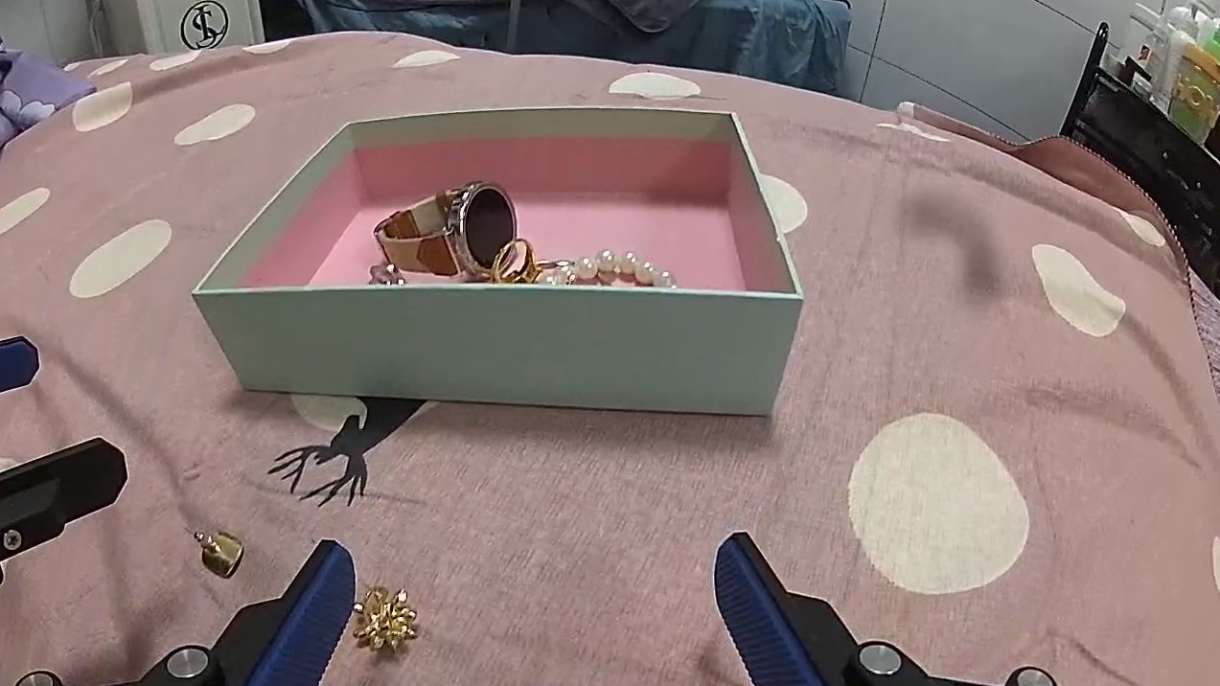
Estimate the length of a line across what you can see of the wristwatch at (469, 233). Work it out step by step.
Actual span ≈ 5.7 cm
Edge pixels: (391, 265), (515, 215)
Apparent span = sqrt((515 - 391)^2 + (265 - 215)^2) = 134 px
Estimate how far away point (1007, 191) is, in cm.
27.8
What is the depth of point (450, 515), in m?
0.167
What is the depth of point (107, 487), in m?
0.118
